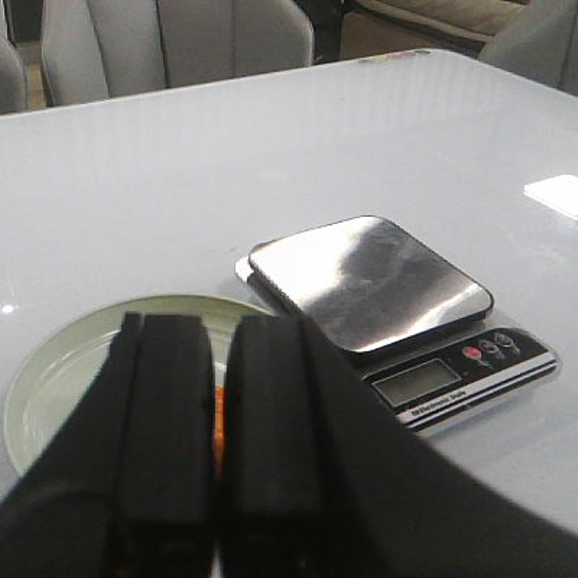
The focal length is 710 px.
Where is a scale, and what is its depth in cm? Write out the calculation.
Location: (403, 314)
Endpoints: (304, 231), (497, 403)
Apparent size = √((497 − 304)² + (403 − 231)²) = 259 px
Physical size ≈ 19.3 cm
Distance from the camera = focal length × physical size / apparent size = 710 × 19.3 / 259 = 52.9 cm
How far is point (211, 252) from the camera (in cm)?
61.3
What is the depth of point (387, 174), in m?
0.755
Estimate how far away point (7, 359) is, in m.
0.489
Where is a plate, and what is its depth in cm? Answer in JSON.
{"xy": [57, 374], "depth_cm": 45.7}
